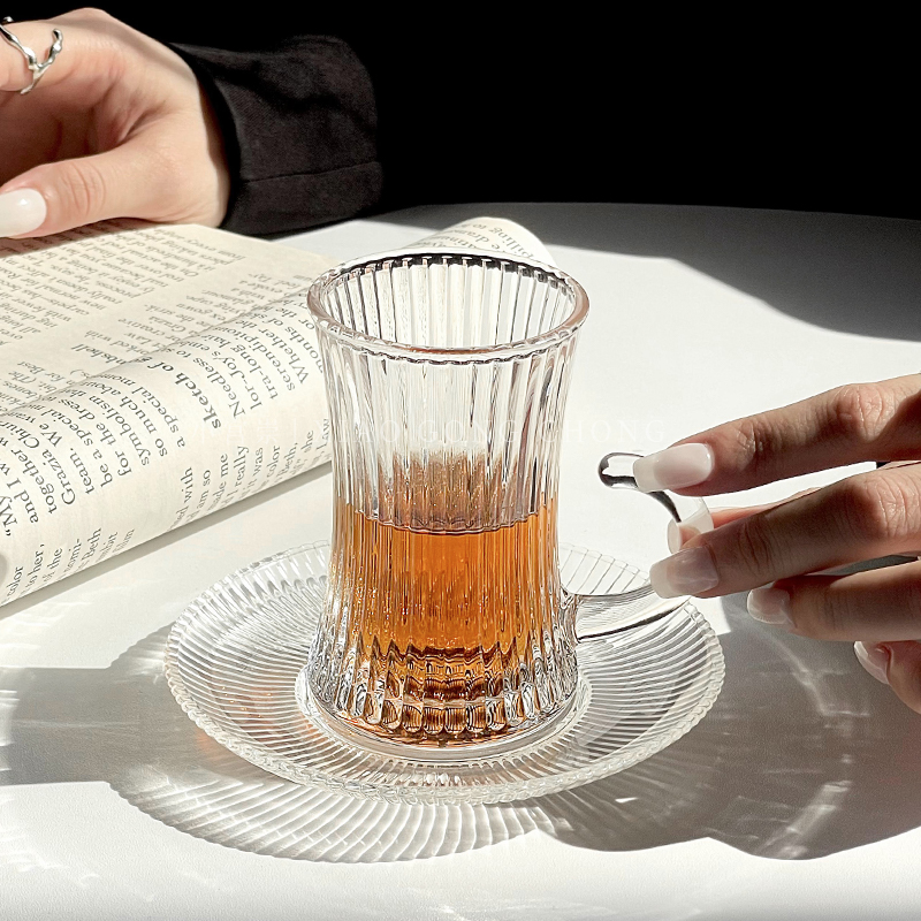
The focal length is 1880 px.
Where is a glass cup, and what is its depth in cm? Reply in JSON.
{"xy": [455, 499], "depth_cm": 40.4}
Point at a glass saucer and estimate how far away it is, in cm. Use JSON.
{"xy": [299, 746], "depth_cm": 40.1}
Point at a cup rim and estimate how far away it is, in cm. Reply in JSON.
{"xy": [441, 350], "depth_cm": 37.7}
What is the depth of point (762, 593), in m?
0.42
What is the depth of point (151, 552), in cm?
49.2
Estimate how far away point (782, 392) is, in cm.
59.1
